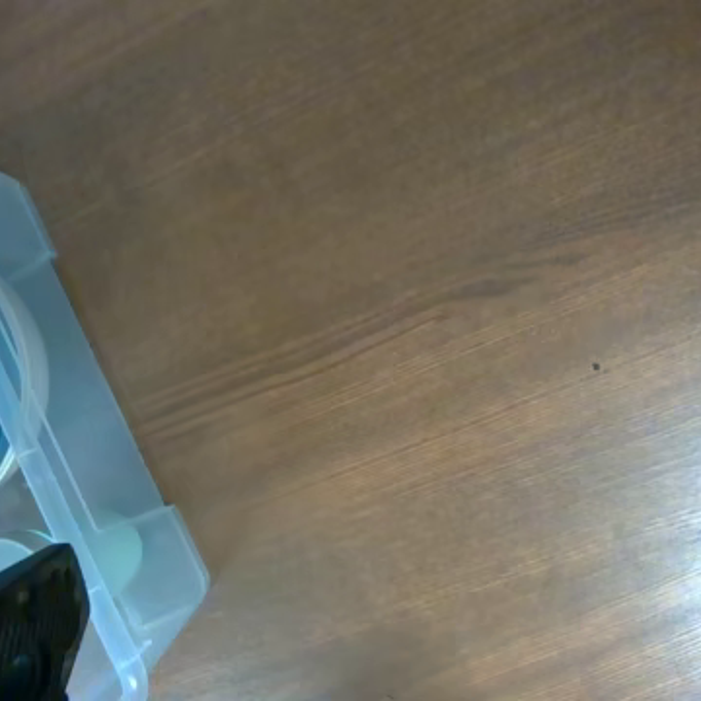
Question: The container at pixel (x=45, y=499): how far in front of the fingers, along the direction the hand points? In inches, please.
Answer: About 7.7 inches along the axis.

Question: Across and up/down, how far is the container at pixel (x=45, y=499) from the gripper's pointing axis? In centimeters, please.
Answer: It's 18.2 centimeters to the left and 14.0 centimeters down.

